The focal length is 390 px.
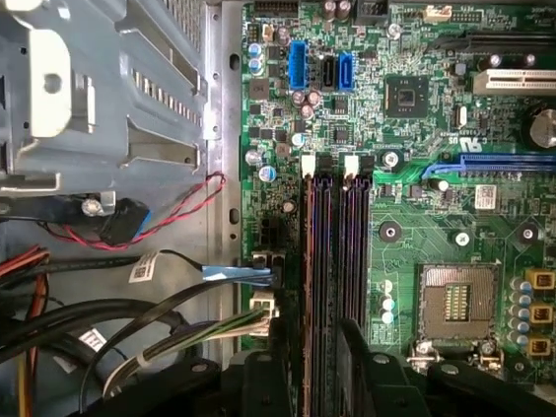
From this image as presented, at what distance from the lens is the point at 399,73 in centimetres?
20.2

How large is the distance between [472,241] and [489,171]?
3.8 cm

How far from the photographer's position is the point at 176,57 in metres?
0.156

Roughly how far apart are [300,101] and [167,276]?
0.122 m

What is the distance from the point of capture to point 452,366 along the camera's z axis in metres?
0.108

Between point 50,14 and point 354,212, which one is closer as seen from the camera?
point 50,14

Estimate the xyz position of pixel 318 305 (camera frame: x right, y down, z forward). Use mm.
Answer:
(21, 49, 199)

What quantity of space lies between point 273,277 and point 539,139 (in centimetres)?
15.5

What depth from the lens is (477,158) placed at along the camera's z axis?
19.4cm

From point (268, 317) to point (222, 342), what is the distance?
5.2cm

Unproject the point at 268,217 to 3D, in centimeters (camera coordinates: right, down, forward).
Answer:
(-0.5, 0.5, 20.8)

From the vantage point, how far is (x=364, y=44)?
7.91 inches

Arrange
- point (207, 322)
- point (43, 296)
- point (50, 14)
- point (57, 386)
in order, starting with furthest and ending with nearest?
point (57, 386)
point (43, 296)
point (207, 322)
point (50, 14)

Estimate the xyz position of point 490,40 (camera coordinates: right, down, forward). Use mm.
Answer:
(105, -83, 190)

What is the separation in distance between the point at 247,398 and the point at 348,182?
0.130m

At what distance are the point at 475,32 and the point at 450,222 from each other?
98mm

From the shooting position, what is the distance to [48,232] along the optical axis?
8.33 inches

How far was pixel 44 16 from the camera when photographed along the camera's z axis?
6.5 cm

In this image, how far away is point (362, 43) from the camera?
201 millimetres

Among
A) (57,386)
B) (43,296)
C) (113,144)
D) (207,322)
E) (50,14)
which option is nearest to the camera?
(50,14)

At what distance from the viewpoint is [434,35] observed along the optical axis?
0.200 meters

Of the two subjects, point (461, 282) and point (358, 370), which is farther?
point (461, 282)

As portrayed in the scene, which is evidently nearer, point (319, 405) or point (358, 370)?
point (358, 370)
